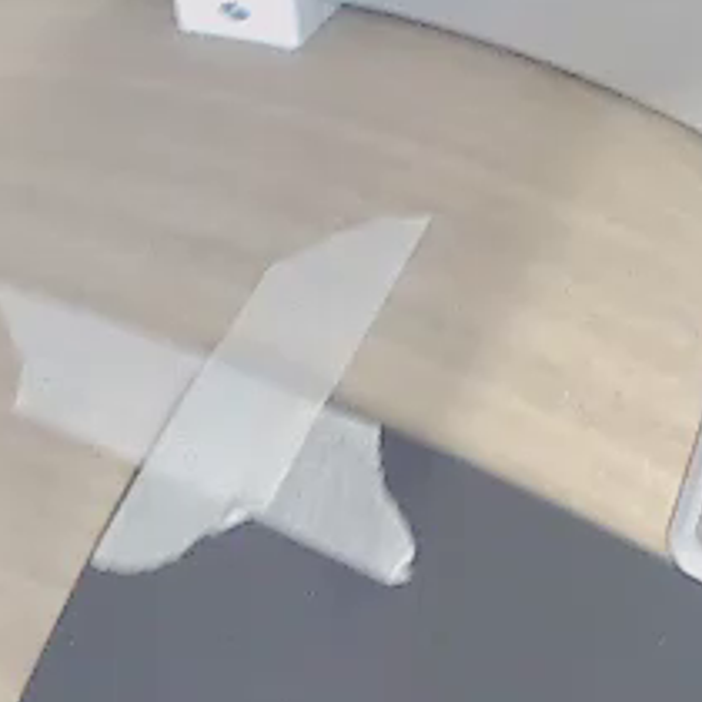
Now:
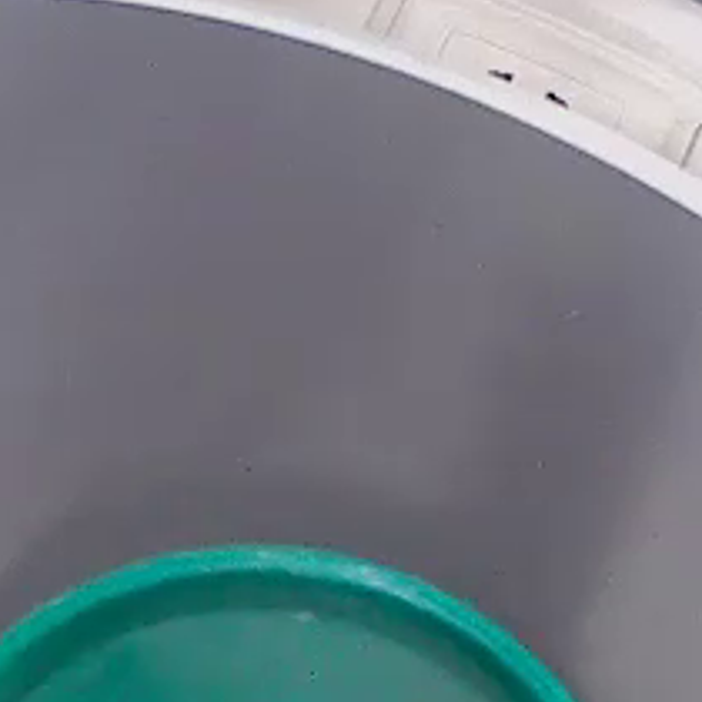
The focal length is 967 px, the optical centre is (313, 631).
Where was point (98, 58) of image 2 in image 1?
out of view
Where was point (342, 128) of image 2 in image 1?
out of view
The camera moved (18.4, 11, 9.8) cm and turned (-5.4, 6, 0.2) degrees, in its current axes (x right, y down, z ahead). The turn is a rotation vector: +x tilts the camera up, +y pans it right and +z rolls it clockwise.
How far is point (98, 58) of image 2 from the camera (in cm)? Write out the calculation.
Same point in image 1: out of view, so can't triangulate
Estimated depth ≈ 10.8 cm
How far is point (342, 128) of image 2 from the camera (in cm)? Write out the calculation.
Same point in image 1: out of view, so can't triangulate
Estimated depth ≈ 10.8 cm
